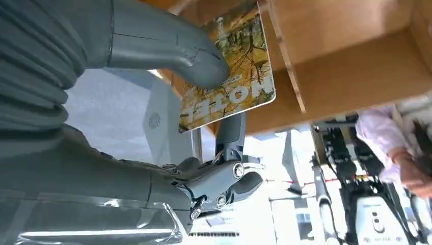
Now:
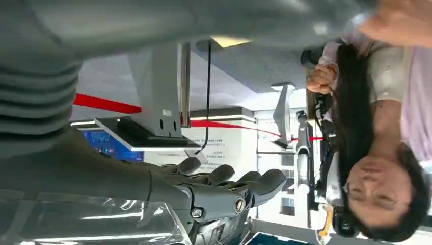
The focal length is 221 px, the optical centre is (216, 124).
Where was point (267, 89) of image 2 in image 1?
[271, 136]
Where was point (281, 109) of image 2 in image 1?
[288, 154]
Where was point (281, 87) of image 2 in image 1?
[285, 133]
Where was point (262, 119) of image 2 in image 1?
[269, 165]
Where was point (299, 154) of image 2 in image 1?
[321, 204]
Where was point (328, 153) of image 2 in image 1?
[350, 201]
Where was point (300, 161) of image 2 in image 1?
[322, 211]
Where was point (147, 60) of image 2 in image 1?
[164, 133]
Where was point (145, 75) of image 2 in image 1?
[163, 148]
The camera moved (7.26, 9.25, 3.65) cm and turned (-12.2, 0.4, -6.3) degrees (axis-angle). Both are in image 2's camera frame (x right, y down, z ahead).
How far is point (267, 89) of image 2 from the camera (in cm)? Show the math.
In image 1: (271, 136)
Lens distortion: small
Without the rotation = (271, 136) rotated by (12.2, -0.4, 6.3) degrees = (271, 95)
Shift in y = 95 − 89 = 6 px, too small to triangulate
Estimated depth ≈ 380.5 cm
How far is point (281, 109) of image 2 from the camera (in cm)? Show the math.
In image 1: (288, 154)
Lens distortion: small
Without the rotation = (288, 154) rotated by (12.2, -0.4, 6.3) degrees = (284, 114)
Shift in y = 114 − 109 = 5 px, too small to triangulate
Estimated depth ≈ 345.1 cm
